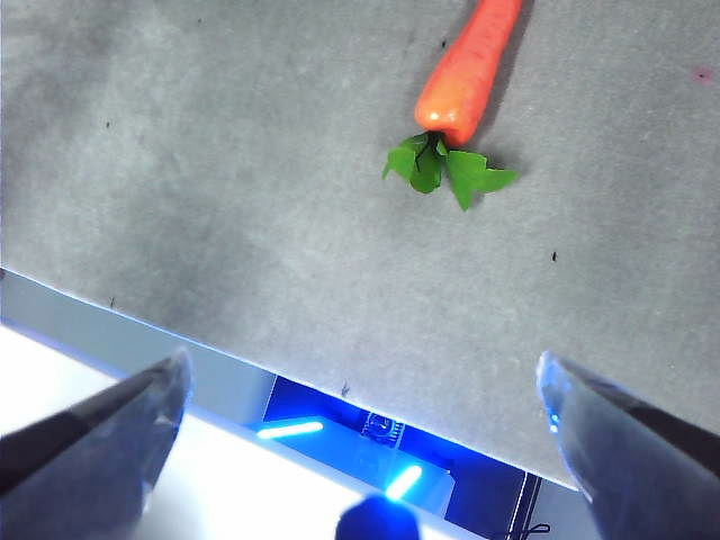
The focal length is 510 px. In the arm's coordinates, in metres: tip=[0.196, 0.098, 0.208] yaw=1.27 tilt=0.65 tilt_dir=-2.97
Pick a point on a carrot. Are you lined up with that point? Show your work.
Carrot: at (456, 92)
Going straight down, the gripper lands at: (469, 369)
Offset right in the image ≈ 0.004 m
Offset up in the image ≈ 0.163 m
Image right, in the arm's axes = (cos(yaw), sin(yaw)) = (cos(1.27), sin(1.27)) = (0.296, 0.955)
Image up, in the arm's axes = (-sin(yaw), cos(yaw)) = (-0.955, 0.296)
Move = offset right * image right + offset up * image up = 0.004 * (0.296, 0.955) + 0.163 * (-0.955, 0.296) = (-0.154, 0.052) m
Target = tip + move = (0.196, 0.098) + (-0.154, 0.052) = (0.042, 0.150) m
Distance to move = sqrt((-0.154)^2 + 0.052^2) = 0.163 m
Lined up (within 0.02 m)? 0.163 >= 0.02, so no
